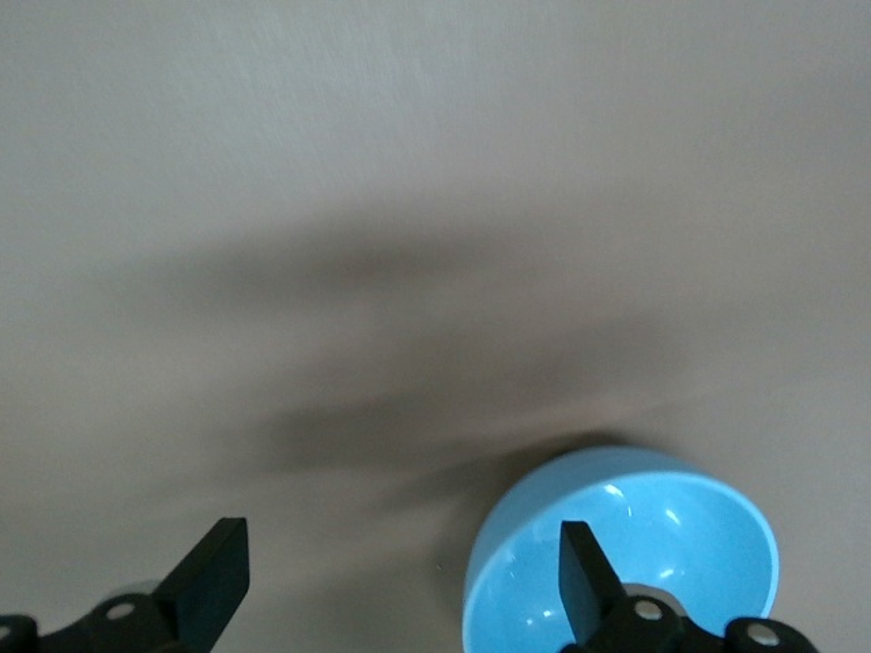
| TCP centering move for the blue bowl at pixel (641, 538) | 4 inches to the right, 2 inches down |
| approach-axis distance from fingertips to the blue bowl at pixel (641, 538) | 4 inches |
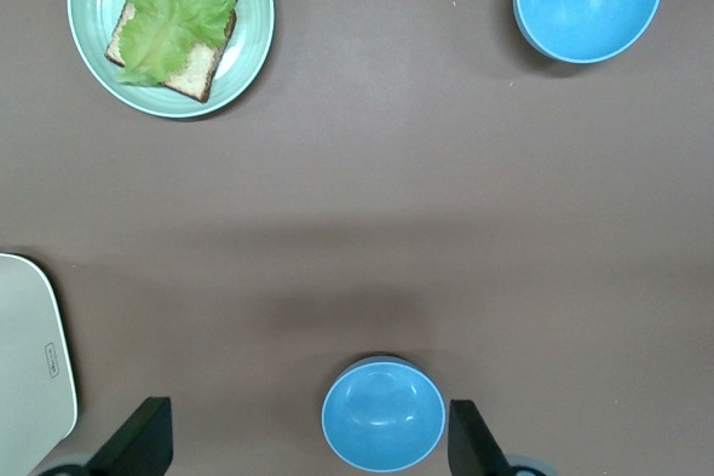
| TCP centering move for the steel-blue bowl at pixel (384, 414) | 2 inches to the right, 7 inches down |
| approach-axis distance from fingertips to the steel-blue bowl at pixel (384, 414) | 15 inches |
